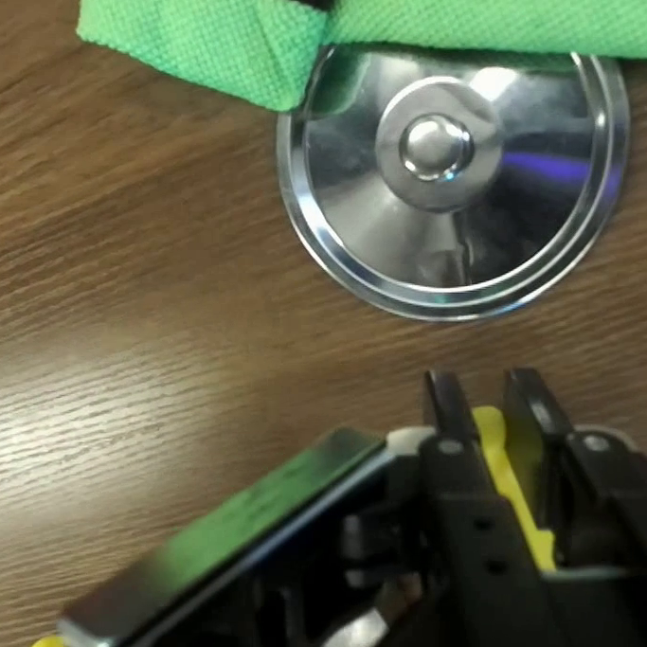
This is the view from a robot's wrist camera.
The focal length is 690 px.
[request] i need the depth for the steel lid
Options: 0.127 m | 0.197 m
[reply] 0.197 m
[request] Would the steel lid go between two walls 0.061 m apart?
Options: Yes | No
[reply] No
